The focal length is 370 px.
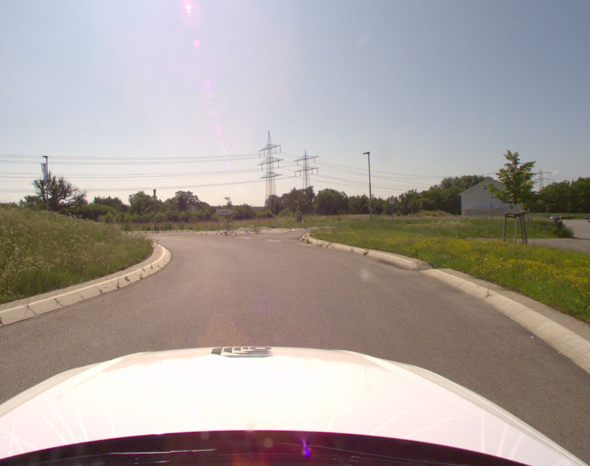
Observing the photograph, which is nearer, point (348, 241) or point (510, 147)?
point (348, 241)

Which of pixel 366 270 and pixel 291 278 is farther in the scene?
pixel 366 270

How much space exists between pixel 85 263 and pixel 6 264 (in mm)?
1764

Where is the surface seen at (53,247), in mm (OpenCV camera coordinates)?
(-6209, 393, 8653)

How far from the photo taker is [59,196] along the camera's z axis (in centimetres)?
5563

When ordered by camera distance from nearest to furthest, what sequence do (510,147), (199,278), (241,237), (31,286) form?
(31,286) < (199,278) < (510,147) < (241,237)

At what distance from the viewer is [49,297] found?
5.62m

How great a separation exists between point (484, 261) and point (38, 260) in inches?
372

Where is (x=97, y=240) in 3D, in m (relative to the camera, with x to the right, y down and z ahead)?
(-6.13, 0.26, 10.60)

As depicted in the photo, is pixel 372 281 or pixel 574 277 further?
pixel 372 281

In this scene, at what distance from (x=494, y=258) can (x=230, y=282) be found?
224 inches

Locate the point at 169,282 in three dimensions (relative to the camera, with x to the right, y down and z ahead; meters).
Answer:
(-2.75, 1.06, 7.73)

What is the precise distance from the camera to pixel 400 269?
979 cm

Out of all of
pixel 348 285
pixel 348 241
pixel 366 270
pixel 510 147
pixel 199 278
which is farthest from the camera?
pixel 510 147

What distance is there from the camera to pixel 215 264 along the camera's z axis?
34.0 ft

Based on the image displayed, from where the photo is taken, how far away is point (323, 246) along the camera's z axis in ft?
52.2

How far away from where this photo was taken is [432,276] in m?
8.83

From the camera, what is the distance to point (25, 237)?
7.81m

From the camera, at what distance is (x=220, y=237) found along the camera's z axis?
2190 centimetres

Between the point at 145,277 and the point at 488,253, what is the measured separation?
8263 mm

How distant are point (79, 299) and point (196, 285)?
225 cm

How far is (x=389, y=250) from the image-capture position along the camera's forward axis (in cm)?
1308

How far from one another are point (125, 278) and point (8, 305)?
8.45 ft
